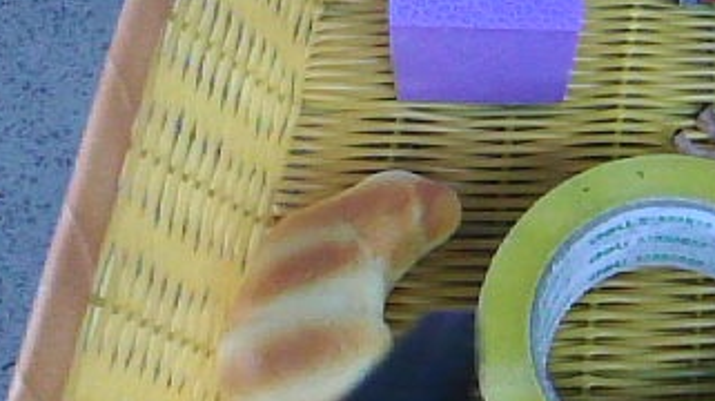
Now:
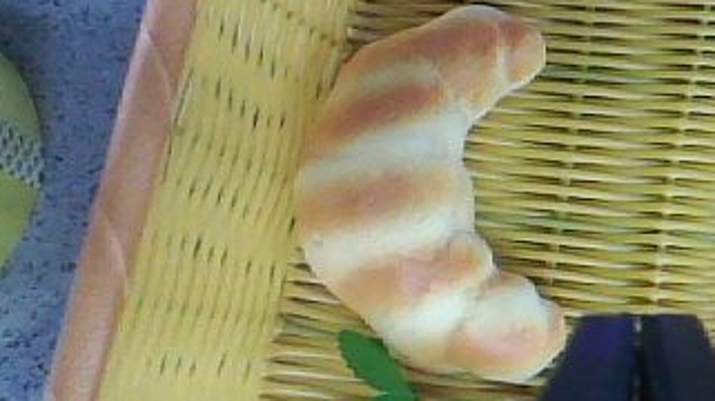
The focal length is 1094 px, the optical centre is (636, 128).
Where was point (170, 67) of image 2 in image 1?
[91, 242]
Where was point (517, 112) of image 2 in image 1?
[440, 270]
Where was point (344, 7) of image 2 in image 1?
[268, 186]
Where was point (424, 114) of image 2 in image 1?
[341, 272]
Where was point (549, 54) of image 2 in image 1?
[466, 212]
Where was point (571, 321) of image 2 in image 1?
out of view
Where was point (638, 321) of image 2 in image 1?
on the gripper
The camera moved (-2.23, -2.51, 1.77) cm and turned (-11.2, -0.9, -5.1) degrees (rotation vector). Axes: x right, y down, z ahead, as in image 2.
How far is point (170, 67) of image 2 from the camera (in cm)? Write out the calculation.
Match in image 1: (91, 242)
Lens distortion: small
With the camera's turn undone = (91, 242) rotated by (11.2, 0.9, 5.1) degrees = (112, -20)
Disparity in y = -20 − 67 = -87 px
Pixels from centre = -20 − 128 = -148 px
Depth = (focal length × move down − pixels from centre × move ahead) ÷ disparity = (1094 × (-2.51) − (-148) × 1.77) ÷ (-87) = (-2745.94 − (-261.96)) ÷ (-87) = -2483.98 ÷ (-87) = 28.6 cm
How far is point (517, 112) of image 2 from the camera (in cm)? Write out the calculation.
Match in image 1: (440, 270)
Lens distortion: small
With the camera's turn undone = (440, 270) rotated by (11.2, 0.9, 5.1) degrees = (456, 38)
Disparity in y = 38 − 112 = -74 px
Pixels from centre = 38 − 128 = -90 px
Depth = (focal length × move down − pixels from centre × move ahead) ÷ disparity = (1094 × (-2.51) − (-90) × 1.77) ÷ (-74) = (-2745.94 − (-159.3)) ÷ (-74) = -2586.64 ÷ (-74) = 35.0 cm
